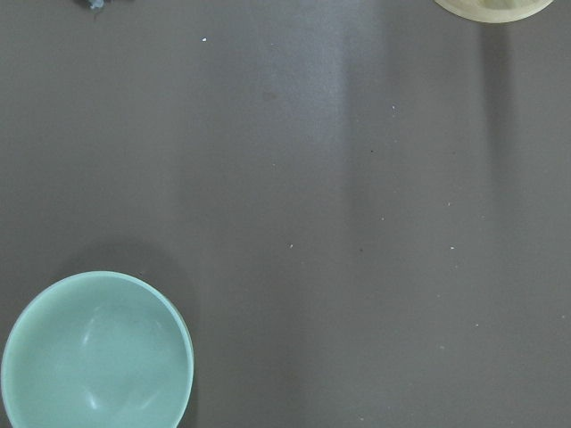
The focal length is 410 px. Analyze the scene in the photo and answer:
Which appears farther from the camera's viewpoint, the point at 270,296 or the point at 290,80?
the point at 290,80

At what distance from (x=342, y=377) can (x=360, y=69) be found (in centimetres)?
26.4

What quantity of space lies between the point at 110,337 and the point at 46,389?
56 mm

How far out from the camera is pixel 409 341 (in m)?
0.334

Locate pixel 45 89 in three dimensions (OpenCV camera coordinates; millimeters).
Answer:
(-219, -112, 374)

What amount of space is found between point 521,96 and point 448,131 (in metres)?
0.072

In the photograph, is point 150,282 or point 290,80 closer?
point 150,282

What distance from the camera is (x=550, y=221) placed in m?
0.344

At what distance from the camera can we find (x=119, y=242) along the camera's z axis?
0.352 meters

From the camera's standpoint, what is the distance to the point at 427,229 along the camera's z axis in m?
0.346

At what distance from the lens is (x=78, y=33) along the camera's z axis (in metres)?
0.381

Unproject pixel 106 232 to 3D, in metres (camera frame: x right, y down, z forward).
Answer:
(-0.154, 0.017, 0.354)

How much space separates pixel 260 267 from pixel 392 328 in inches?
4.68

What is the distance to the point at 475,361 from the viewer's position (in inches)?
12.99

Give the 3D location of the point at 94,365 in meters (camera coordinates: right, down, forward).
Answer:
(-0.154, 0.122, 0.329)

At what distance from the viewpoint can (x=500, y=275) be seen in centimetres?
33.9

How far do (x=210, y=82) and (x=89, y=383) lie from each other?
271 mm

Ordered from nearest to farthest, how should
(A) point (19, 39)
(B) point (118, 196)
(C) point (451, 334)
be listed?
(C) point (451, 334) → (B) point (118, 196) → (A) point (19, 39)

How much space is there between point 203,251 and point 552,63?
0.347m

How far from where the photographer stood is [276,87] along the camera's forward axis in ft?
1.208

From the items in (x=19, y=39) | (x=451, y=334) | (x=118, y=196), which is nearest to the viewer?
(x=451, y=334)

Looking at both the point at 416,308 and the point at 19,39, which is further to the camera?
the point at 19,39

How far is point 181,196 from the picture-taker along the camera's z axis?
0.356 m
